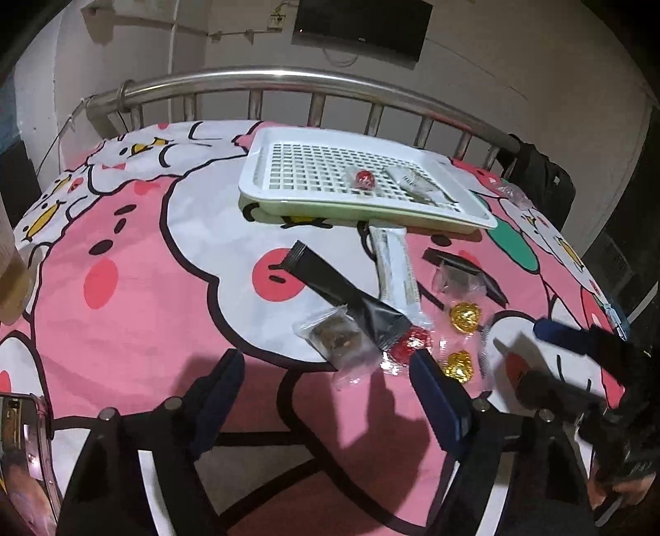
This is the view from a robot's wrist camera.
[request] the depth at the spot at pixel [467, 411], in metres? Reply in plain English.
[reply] The spot at pixel [467, 411] lies at roughly 0.067 meters from the camera.
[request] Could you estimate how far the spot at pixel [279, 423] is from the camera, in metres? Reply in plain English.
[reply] In this image, the depth of the spot at pixel [279, 423] is roughly 0.122 meters.
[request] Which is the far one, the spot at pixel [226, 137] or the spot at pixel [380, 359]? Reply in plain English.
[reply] Between the spot at pixel [380, 359] and the spot at pixel [226, 137], the one that lies farther from the camera is the spot at pixel [226, 137].
